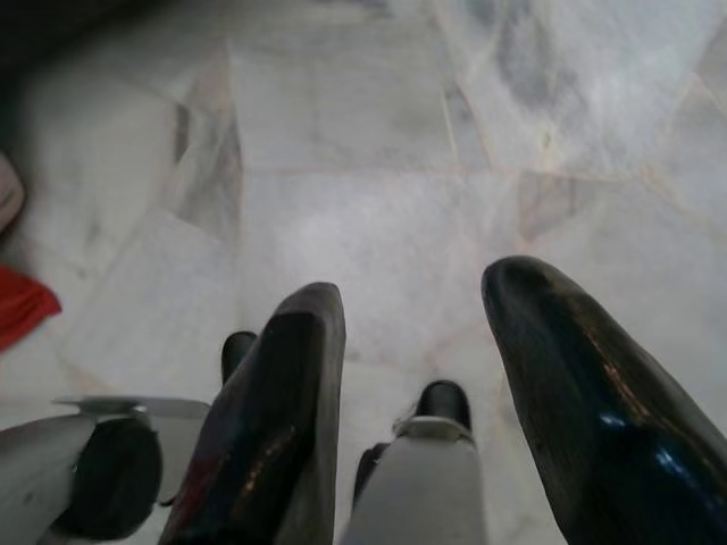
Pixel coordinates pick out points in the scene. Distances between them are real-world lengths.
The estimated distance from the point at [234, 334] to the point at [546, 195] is 49.8 cm.
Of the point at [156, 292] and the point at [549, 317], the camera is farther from the point at [156, 292].
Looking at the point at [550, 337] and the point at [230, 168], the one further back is the point at [230, 168].
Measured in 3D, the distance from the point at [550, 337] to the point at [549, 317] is 0.4 cm.
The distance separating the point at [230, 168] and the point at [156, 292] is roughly 23.2 cm.
